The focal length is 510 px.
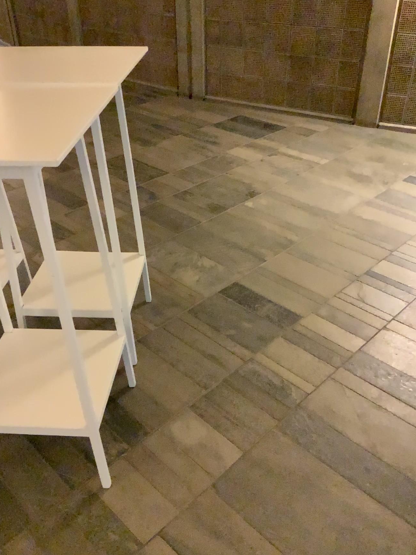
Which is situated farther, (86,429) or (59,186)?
(59,186)

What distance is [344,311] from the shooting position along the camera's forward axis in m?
2.53

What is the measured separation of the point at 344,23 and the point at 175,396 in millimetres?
3854

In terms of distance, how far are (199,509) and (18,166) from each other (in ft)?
3.93

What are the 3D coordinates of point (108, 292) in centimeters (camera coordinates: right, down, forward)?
(-35, 5, 180)

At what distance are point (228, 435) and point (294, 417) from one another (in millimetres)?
264

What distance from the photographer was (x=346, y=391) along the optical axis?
208cm

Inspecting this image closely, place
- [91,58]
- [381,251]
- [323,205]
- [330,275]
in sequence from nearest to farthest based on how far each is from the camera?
[91,58]
[330,275]
[381,251]
[323,205]

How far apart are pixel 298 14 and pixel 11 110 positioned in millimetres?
4100

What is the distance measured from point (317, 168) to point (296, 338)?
2068 mm

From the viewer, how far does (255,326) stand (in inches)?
96.0

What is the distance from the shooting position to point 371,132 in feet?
15.4

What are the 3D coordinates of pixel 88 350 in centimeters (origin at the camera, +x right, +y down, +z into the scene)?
(-43, 26, 186)

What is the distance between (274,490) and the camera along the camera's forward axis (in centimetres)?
172

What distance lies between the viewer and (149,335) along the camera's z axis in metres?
2.40

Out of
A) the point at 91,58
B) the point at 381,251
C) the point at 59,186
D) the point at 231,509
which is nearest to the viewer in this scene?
the point at 231,509

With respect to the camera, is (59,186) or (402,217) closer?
(402,217)

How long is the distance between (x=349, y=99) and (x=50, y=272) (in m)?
4.22

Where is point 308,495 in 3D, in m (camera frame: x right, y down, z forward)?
(0.33, 0.72, 1.70)

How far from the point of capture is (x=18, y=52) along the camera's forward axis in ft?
6.34

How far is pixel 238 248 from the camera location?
303cm

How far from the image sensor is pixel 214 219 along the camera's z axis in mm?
3344

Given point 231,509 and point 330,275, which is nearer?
point 231,509
